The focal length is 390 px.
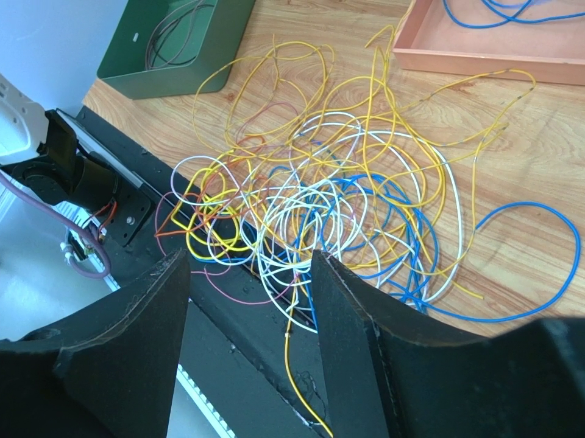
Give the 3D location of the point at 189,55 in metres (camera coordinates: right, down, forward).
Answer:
(-0.151, -0.238, 0.557)

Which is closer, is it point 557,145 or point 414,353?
point 414,353

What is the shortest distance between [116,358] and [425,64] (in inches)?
14.38

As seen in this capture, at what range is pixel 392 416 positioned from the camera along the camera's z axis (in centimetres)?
6.8

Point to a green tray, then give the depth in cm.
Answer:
(139, 45), 59.2 cm

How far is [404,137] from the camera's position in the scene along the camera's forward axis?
0.36 m

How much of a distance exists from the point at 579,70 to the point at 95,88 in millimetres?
678

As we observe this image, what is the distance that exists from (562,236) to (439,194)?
0.279ft

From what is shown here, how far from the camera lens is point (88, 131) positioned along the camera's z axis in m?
0.63

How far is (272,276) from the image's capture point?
1.228ft

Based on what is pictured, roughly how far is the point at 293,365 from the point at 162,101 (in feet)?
1.36

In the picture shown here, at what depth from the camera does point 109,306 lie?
0.09m

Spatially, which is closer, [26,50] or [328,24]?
[328,24]

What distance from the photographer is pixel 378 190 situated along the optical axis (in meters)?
0.34

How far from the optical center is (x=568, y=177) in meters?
0.29

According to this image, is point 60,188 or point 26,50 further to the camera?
point 26,50

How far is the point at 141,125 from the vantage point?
0.56m

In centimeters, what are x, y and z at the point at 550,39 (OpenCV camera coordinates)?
(20.1, -14.1, 33.0)
